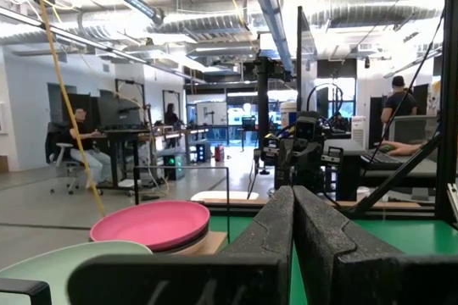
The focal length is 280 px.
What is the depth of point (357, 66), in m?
5.267
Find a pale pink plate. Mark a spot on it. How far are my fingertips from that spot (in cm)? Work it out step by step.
Where the fingertips would meet: pixel (293, 203), depth: about 11.0 cm
Pale pink plate: pixel (161, 224), depth: about 52.1 cm
Forward = object depth - fingertip depth = 52.1 - 11.0 = 41.1 cm
Right of the fingertips: about -21.3 cm
Down from the fingertips: about 11.2 cm
Straight-line distance = sqrt(forward^2 + right^2 + down^2) = sqrt(41.1^2 + (-21.3)^2 + 11.2^2) = 47.6 cm
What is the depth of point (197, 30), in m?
4.326
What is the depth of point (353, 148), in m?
1.171
